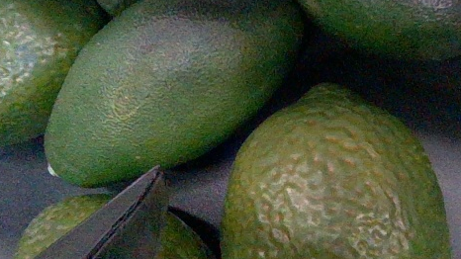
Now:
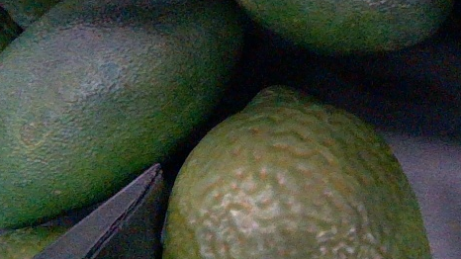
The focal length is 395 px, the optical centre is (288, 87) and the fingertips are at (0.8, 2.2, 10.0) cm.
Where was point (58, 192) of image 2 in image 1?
[138, 157]
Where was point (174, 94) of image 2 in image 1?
[246, 82]
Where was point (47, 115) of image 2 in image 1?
[140, 90]
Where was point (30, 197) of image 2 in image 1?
[113, 159]
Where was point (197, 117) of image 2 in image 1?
[260, 103]
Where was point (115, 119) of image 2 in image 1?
[196, 99]
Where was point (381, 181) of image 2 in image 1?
[415, 178]
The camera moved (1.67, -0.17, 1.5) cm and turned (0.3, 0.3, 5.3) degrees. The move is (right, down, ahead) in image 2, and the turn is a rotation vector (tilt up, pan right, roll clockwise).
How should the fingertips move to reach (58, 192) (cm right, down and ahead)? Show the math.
Same point in image 1: (138, 157)
Lens distortion: small
With the camera's turn undone = (138, 157) rotated by (-0.3, -0.3, -5.3) degrees = (143, 173)
Parallax in x = 143 - 58 = 85 px
Pixels from centre = 143 - 288 = -145 px
Depth = (focal length * move right - pixels from centre * move ahead) / parallax = (395 * 1.67 - (-145) * 1.5) / 85 = (659.65 - (-217.5)) / 85 = 877.15 / 85 = 10.3 cm
Right of the camera = (x - centre x) * depth / focal length = (58 - 288) * 10.3 / 395 = -6.0 cm
Down from the camera = (y - centre y) * depth / focal length = (192 - 87) * 10.3 / 395 = 2.7 cm
From the fingertips = (right, down, depth) - fingertips = (-6.0, 2.7, 10.3) - (0.8, 2.2, 10.0) = (-6.8, 0.5, 0.3) cm
If I closed now, would that point be between the fingertips? no
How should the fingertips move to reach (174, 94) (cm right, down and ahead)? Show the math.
Same point in image 1: (246, 82)
Lens distortion: small
With the camera's turn undone = (246, 82) rotated by (-0.3, -0.3, -5.3) degrees = (244, 88)
Parallax in x = 244 - 174 = 70 px
Pixels from centre = 244 - 288 = -44 px
Depth = (focal length * move right - pixels from centre * move ahead) / parallax = (395 * 1.67 - (-44) * 1.5) / 70 = (659.65 - (-66)) / 70 = 725.65 / 70 = 10.4 cm
Right of the camera = (x - centre x) * depth / focal length = (174 - 288) * 10.4 / 395 = -3.0 cm
Down from the camera = (y - centre y) * depth / focal length = (94 - 87) * 10.4 / 395 = 0.2 cm
From the fingertips = (right, down, depth) - fingertips = (-3.0, 0.2, 10.4) - (0.8, 2.2, 10.0) = (-3.8, -2.0, 0.4) cm
If I closed now, would that point be between the fingertips? maybe
